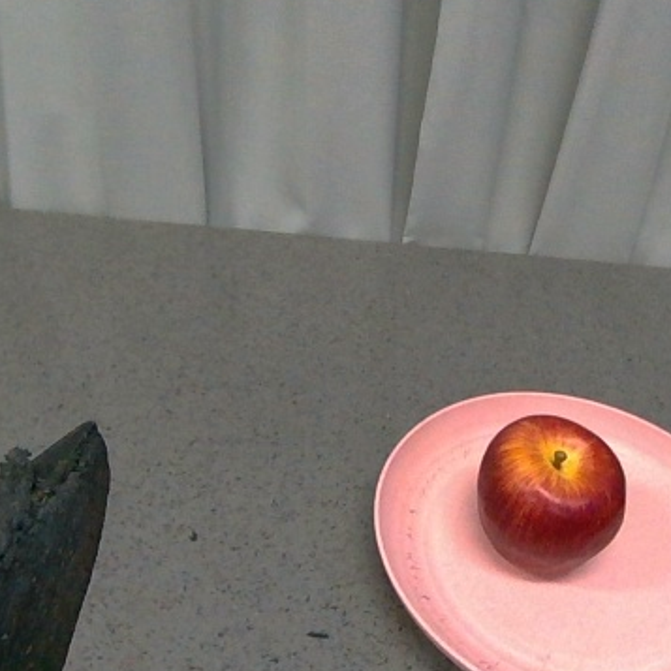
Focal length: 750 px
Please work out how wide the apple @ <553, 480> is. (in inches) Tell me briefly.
I'd say 3.0 inches.

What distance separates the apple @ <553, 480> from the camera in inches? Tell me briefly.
Estimated at 15.4 inches.

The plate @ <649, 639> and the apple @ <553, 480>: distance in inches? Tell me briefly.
That's roughly 3.8 inches.

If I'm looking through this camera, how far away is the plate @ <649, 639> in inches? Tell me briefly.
It's 15.3 inches away.

